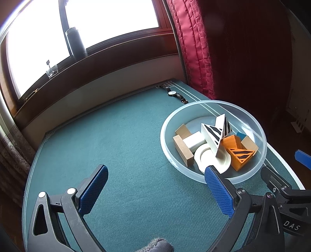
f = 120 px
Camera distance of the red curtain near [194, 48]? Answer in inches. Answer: It's roughly 12.8 in from the lens.
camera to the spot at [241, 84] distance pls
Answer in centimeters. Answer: Looks like 34.2 cm.
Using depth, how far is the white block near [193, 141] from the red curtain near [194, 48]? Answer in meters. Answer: Close to 0.328 m.
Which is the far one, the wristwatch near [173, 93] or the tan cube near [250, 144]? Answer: It's the wristwatch.
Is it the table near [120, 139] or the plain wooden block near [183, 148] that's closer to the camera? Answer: The plain wooden block, I think.
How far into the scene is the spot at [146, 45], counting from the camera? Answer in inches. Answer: I'd estimate 16.9 in.
